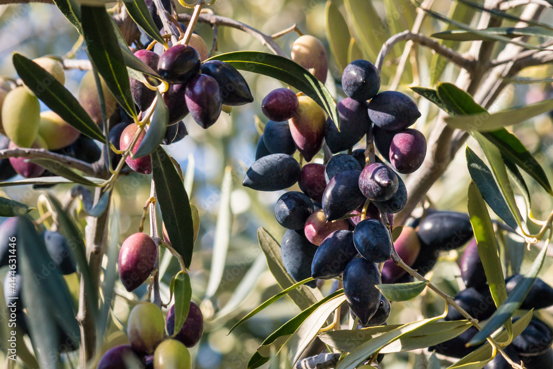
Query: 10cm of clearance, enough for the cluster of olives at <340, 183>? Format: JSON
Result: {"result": true}
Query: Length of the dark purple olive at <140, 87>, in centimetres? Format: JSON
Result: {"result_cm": 2.2}
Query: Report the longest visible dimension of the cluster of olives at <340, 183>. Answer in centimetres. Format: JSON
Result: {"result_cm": 11.1}
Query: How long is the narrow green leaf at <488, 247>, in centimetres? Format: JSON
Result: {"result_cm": 5.7}
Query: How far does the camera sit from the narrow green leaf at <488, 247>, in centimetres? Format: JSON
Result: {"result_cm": 27.7}
